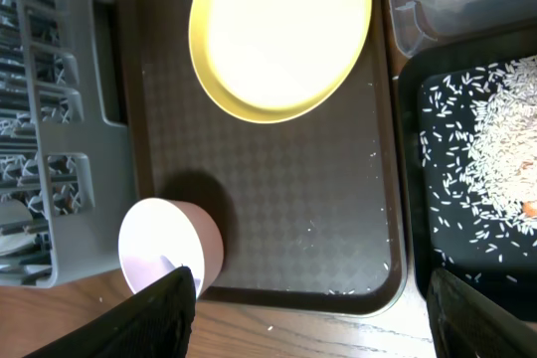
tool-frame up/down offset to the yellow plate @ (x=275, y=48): Up 56 mm
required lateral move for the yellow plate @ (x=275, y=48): Left
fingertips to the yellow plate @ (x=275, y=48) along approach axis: 255 mm
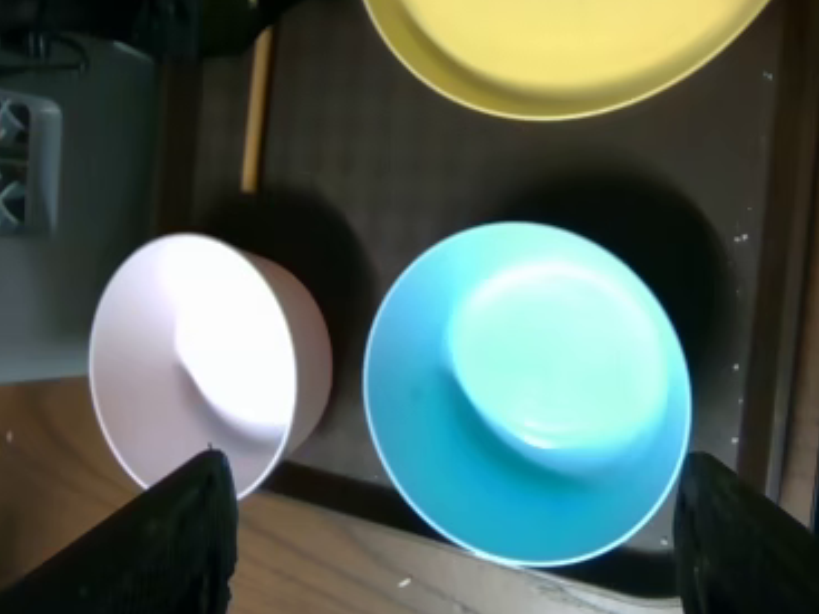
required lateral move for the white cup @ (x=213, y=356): Left
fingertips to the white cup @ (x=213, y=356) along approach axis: 235 mm
